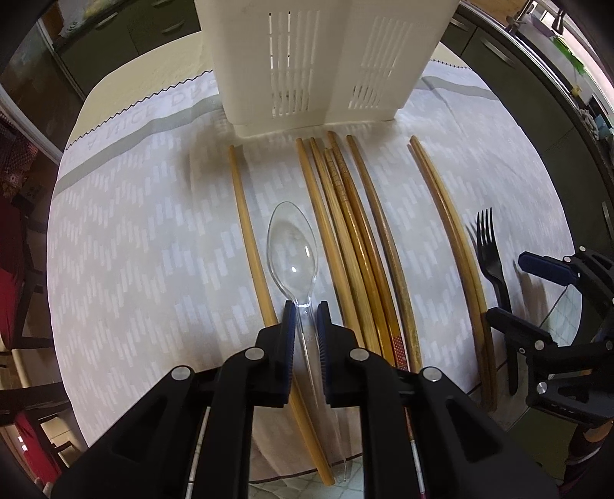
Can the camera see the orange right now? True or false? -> false
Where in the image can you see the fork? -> <493, 265>
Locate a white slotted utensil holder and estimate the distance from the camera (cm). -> <319, 61>, 8.9 centimeters
